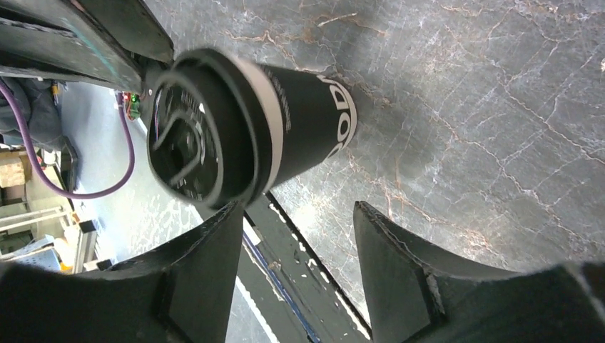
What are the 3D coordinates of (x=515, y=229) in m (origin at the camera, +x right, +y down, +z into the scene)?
(0.125, 0.033, 0.178)

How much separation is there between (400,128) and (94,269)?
80.1 cm

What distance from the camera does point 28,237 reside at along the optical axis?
13.426ft

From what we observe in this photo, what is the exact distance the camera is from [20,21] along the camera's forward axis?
142 mm

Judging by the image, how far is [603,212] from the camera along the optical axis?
0.501 ft

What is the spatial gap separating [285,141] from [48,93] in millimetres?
793

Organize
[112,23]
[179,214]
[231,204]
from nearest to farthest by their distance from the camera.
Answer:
1. [231,204]
2. [112,23]
3. [179,214]

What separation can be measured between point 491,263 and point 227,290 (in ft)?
0.536

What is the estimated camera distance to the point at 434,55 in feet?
0.621

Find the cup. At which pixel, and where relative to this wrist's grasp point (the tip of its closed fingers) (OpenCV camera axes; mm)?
(300, 128), offset (1, -40, 15)

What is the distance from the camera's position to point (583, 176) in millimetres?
155

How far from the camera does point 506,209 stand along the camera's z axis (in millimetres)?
179

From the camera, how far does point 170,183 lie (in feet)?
0.563

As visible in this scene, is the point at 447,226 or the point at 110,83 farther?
the point at 447,226

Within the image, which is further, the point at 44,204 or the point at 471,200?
the point at 44,204

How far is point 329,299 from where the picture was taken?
11.05 inches

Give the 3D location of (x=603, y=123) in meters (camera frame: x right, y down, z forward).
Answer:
(0.145, -0.023, 0.147)
